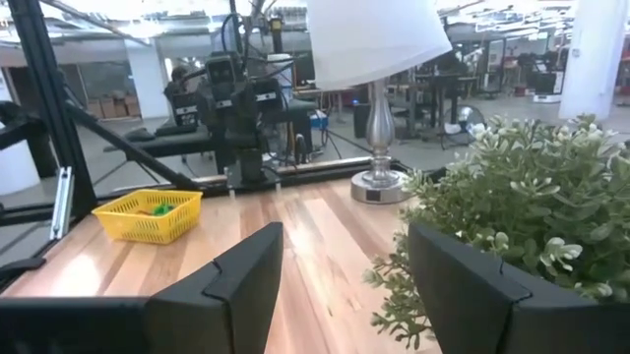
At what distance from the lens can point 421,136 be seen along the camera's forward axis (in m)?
4.327

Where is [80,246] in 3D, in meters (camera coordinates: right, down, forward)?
(-0.406, 0.116, 0.543)

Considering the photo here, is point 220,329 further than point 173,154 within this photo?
No

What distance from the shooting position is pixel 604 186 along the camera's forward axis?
0.150 meters

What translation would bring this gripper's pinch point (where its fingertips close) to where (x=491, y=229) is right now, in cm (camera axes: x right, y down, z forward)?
(8.0, 0.8, 5.5)

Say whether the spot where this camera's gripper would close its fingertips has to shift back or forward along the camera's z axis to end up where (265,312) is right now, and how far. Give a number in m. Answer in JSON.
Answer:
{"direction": "back", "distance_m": 0.025}

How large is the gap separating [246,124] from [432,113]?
4.021 metres

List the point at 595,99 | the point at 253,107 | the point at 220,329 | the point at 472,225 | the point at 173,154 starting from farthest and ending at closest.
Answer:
the point at 595,99 → the point at 173,154 → the point at 253,107 → the point at 472,225 → the point at 220,329

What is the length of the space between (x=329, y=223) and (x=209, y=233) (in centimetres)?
21.0

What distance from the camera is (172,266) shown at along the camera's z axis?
0.463m

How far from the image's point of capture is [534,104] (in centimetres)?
404.4

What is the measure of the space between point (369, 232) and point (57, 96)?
0.633 meters

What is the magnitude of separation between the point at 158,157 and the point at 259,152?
0.601 meters

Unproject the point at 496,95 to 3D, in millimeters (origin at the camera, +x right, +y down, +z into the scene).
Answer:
(2333, -1081, 4131)

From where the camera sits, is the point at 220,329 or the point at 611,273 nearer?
the point at 220,329

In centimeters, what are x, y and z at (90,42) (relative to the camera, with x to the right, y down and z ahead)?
(-267.3, -160.5, 372.5)

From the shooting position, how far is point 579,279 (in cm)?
14.4

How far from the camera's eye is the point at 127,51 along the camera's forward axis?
3.795 m

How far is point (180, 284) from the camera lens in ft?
0.210

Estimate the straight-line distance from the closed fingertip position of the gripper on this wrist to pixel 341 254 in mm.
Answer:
372

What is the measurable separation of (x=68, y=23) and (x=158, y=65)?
1.034m

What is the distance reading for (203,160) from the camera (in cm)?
122.0

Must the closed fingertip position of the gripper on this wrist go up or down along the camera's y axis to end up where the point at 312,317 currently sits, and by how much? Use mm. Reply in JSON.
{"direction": "down", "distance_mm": 132}

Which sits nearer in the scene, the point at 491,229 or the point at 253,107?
the point at 491,229

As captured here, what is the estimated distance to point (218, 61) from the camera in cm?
55.3

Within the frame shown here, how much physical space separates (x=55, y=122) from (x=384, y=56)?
62.5 centimetres

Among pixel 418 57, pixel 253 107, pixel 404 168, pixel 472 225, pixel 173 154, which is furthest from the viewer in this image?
pixel 173 154
